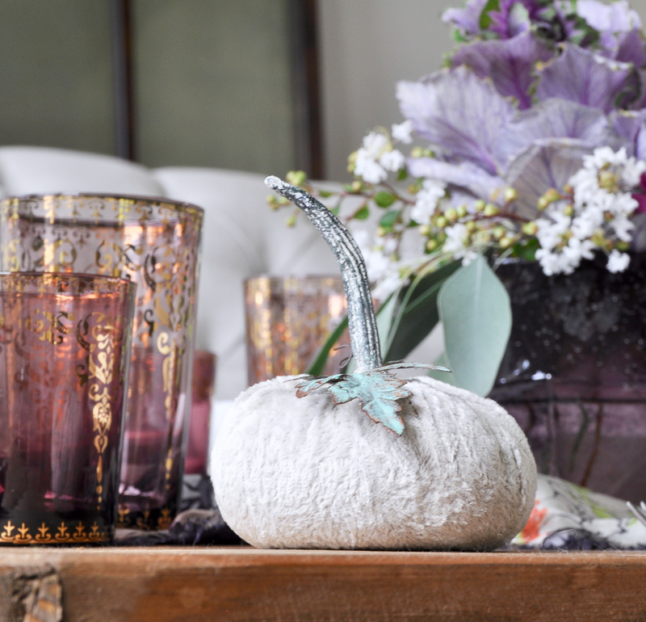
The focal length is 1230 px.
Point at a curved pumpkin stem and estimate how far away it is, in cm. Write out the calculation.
Pixel: (347, 273)
Edge pixels: (276, 178), (379, 365)
Apparent size = √((379 - 276)² + (365 - 178)²) = 213 px
Actual size ≈ 7.5 cm
Depth = focal length · actual size / apparent size = 1230 · 7.5 / 213 = 43.3 cm
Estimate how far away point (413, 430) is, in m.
0.39
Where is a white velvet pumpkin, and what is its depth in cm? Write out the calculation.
Pixel: (373, 471)
Edge pixels: (211, 466), (535, 478)
Apparent size = √((535 - 211)² + (478 - 466)²) = 324 px
Actual size ≈ 10.2 cm
Depth = focal length · actual size / apparent size = 1230 · 10.2 / 324 = 38.7 cm
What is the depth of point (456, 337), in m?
0.59
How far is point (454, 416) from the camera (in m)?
0.40
